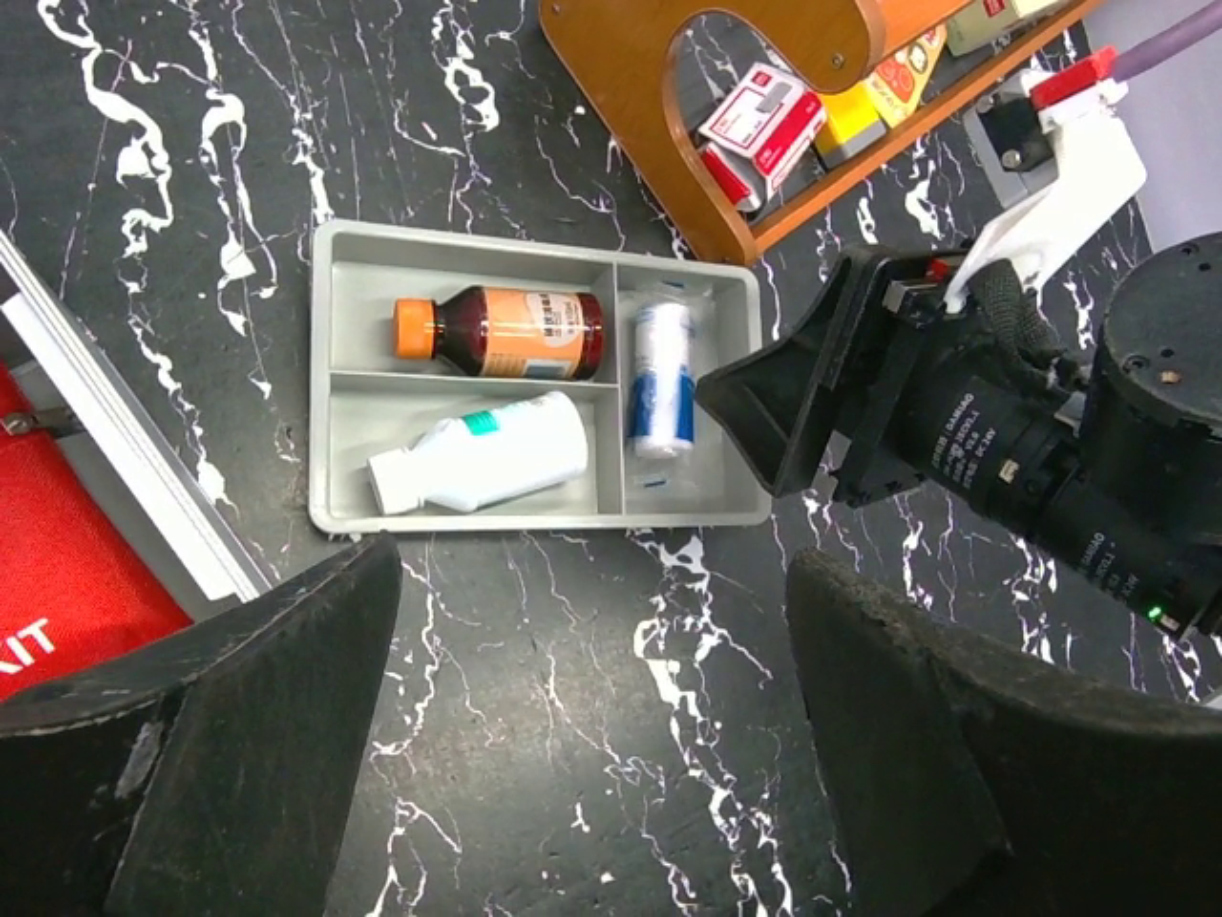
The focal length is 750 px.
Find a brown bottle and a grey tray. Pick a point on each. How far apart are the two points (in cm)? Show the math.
Brown bottle: at (493, 333), depth ≈ 35.1 cm
Grey tray: at (375, 402), depth ≈ 36.9 cm
Gap across the image ≈ 6.8 cm
Depth gap = 36.9 − 35.1 = 1.8 cm
Straight-line distance = √(gap across the image² + depth gap²) = √(6.8² + 1.8²) = 7.0 cm
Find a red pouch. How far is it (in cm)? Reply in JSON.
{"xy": [83, 600], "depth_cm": 28.6}
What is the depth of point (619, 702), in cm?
39.9
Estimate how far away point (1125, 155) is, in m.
0.226
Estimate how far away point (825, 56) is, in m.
0.302
